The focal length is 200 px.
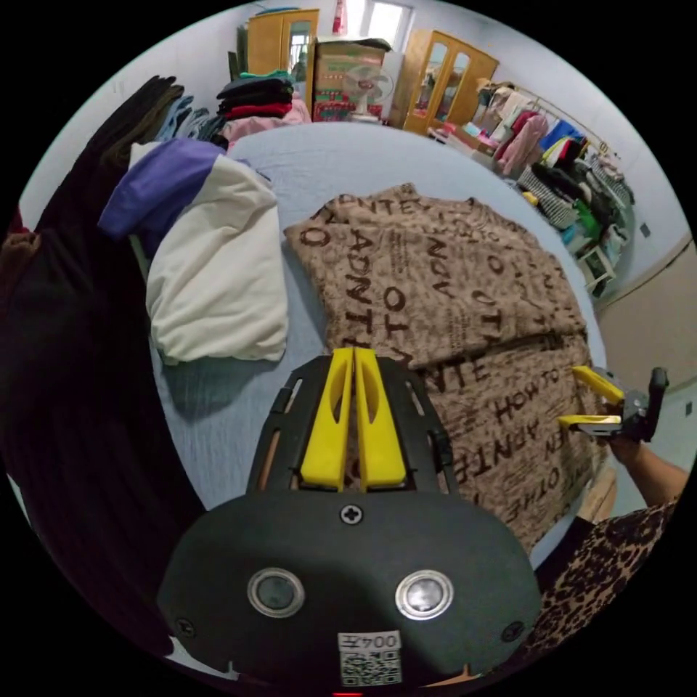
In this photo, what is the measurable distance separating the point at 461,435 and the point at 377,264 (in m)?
0.233

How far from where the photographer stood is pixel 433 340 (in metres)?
0.220

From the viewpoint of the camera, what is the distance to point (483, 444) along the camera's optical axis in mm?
212

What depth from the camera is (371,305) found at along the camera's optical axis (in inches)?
8.86

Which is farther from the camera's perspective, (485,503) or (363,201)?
(363,201)

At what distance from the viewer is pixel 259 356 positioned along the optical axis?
0.199 meters

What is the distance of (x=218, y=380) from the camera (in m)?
0.202

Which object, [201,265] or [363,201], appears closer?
[201,265]

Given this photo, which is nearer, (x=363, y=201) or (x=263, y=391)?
(x=263, y=391)

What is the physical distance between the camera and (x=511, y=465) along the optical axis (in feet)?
0.681

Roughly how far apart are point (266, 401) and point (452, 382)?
0.700 feet

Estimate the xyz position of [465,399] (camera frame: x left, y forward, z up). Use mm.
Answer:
(-141, 224, -54)

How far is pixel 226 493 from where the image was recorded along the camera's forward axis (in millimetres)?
170

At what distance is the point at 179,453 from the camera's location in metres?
0.172

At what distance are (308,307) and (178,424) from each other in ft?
0.700

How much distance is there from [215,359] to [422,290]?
0.857 ft

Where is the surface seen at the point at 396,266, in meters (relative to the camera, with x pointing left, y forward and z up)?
(-0.060, 0.247, 0.115)

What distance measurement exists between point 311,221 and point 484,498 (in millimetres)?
455

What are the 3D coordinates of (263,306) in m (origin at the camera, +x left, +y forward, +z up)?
(0.089, 0.195, 0.050)

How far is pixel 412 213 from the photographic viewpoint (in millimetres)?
297

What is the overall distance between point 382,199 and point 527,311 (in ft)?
0.983
